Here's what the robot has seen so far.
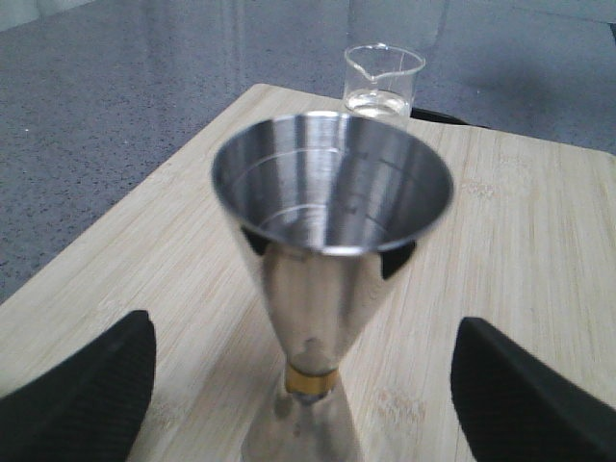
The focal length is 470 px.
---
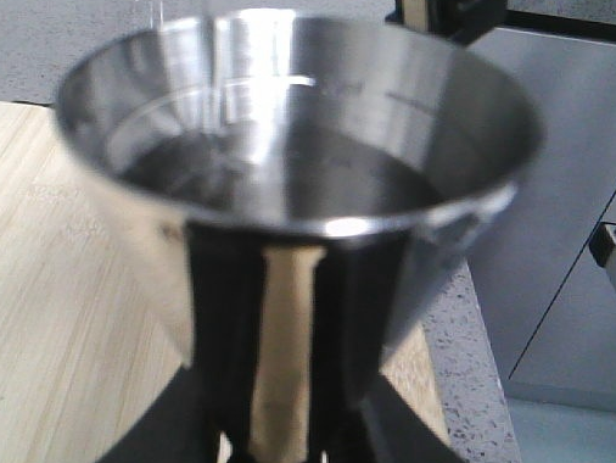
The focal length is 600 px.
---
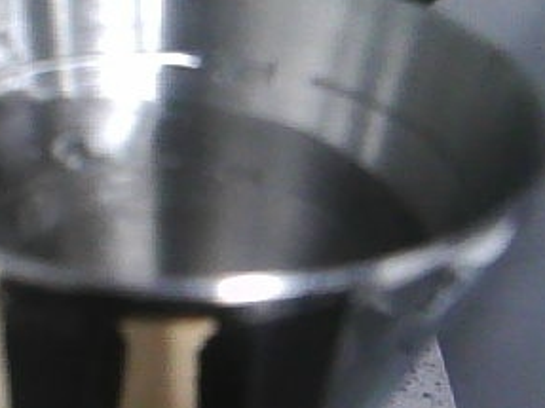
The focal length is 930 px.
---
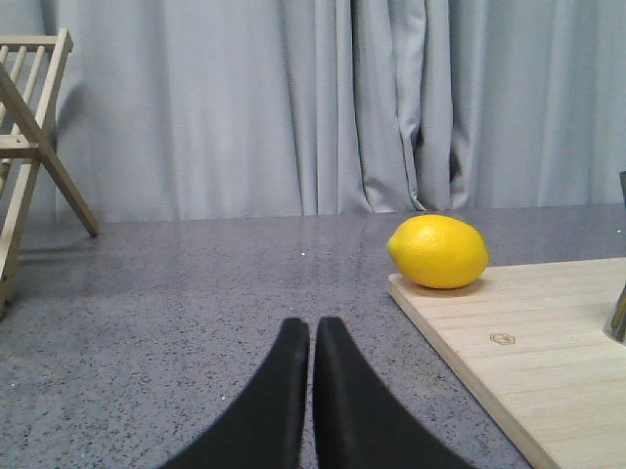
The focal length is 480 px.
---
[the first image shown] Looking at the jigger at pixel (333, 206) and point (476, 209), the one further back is point (476, 209).
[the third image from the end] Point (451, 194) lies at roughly 9.2cm from the camera.
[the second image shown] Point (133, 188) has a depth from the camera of 8.4cm.
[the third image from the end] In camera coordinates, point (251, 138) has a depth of 10.1cm.
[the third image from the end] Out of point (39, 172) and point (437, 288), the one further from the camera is point (39, 172).
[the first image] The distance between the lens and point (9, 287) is 23.5cm.
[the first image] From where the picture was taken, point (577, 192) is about 29.7cm away.
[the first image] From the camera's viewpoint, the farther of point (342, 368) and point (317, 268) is point (342, 368).
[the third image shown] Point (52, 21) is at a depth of 9.1cm.
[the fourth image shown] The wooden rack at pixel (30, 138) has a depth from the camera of 48.8cm.
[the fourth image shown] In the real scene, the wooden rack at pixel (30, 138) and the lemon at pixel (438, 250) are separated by 41.1cm, point to point.
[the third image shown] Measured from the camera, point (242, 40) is 9.8cm away.
